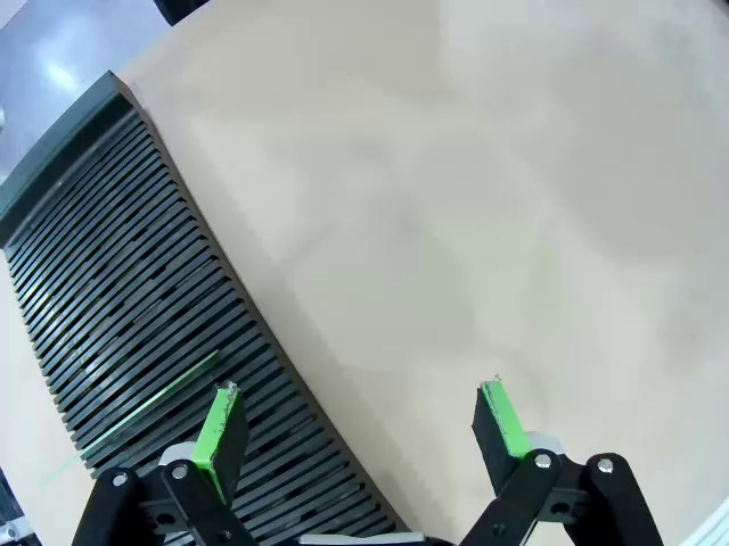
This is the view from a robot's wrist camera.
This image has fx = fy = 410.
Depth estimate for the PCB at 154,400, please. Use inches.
about 9.0 inches
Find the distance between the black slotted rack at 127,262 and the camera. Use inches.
about 9.6 inches
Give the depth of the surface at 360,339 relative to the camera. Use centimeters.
about 24.4 centimeters
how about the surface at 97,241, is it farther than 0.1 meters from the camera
yes
